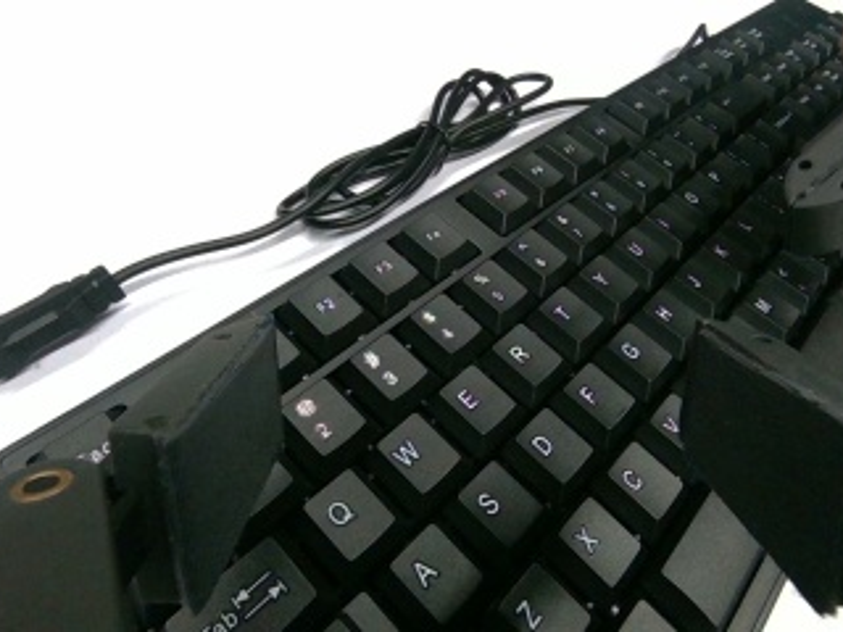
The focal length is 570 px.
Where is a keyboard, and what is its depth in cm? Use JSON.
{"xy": [488, 501], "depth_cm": 11.7}
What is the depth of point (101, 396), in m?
0.117
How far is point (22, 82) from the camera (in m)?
0.203
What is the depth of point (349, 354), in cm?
13.4
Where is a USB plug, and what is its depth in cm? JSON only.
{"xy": [14, 335], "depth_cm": 13.3}
